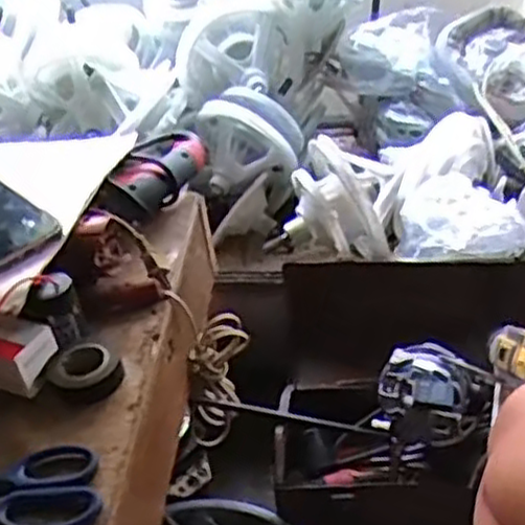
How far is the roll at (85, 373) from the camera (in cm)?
63.5
